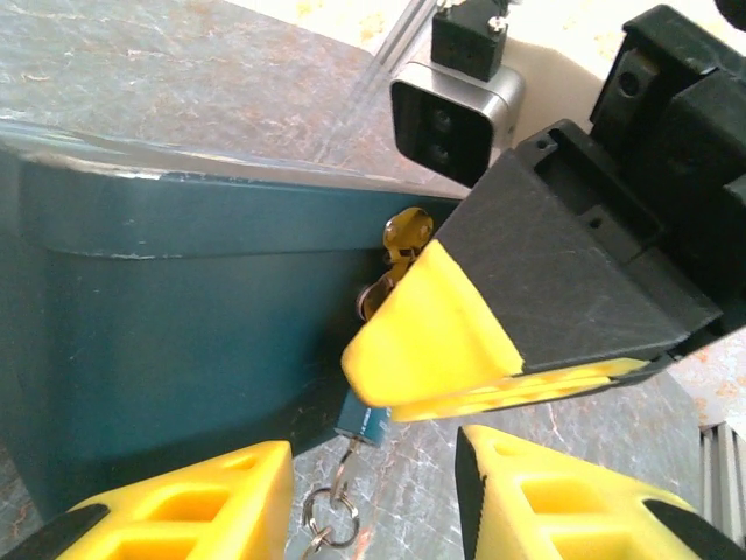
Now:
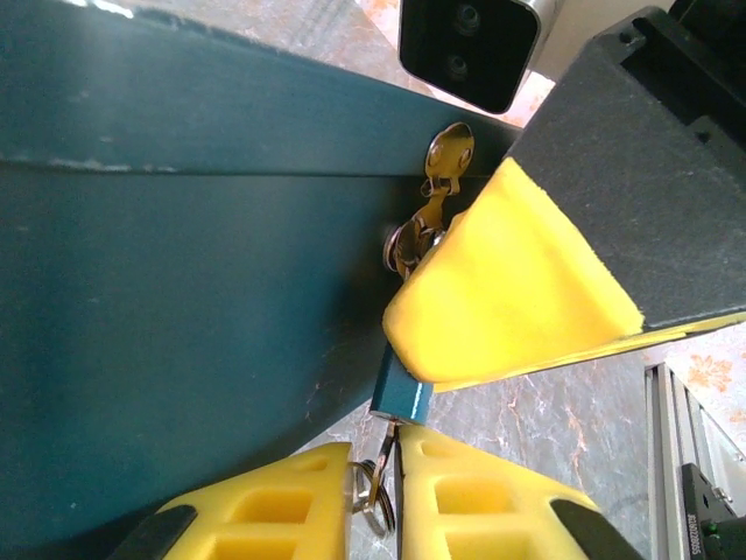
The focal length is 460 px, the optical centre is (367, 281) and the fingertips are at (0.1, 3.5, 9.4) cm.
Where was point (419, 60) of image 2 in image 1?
[410, 149]
